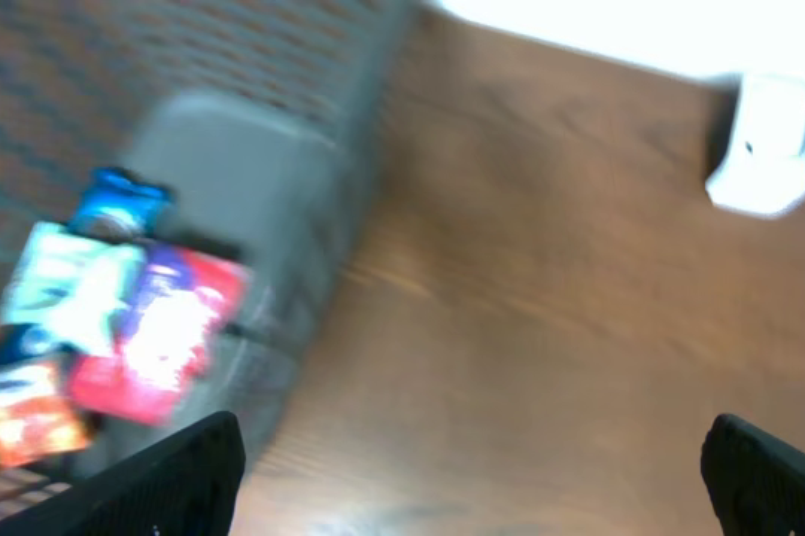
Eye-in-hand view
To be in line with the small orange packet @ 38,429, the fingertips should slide thirty-one centimetres left.
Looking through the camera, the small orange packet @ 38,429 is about thirty-five centimetres away.
